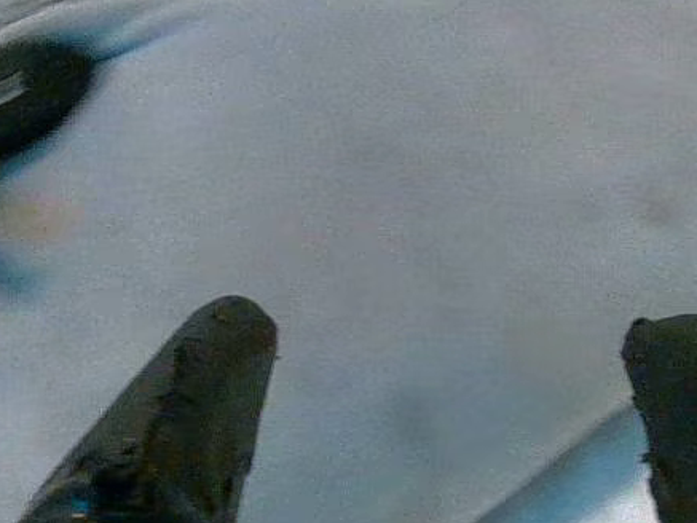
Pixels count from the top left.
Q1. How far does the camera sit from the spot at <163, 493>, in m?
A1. 0.064 metres

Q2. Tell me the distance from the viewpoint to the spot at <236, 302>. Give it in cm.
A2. 10.2 centimetres

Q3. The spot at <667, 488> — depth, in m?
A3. 0.084 metres

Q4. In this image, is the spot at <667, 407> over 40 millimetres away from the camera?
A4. yes

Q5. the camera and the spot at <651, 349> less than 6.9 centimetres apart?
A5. no

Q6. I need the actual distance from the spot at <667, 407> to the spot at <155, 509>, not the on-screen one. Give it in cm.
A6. 6.5 centimetres

